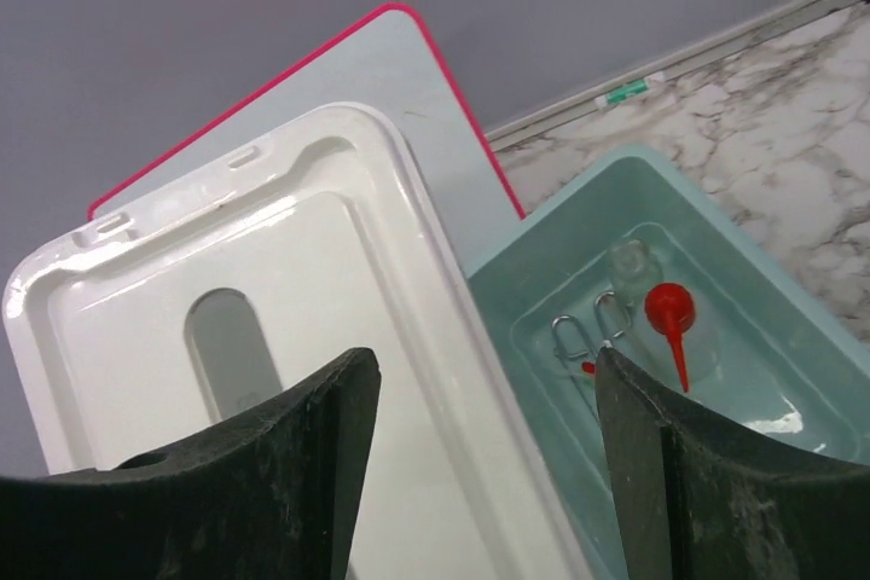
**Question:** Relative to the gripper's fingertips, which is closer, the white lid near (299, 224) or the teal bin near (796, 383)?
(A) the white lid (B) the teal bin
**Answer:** A

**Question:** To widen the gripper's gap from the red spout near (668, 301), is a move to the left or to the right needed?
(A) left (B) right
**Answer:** A

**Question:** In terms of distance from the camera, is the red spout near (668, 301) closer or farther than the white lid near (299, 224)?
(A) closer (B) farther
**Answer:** B

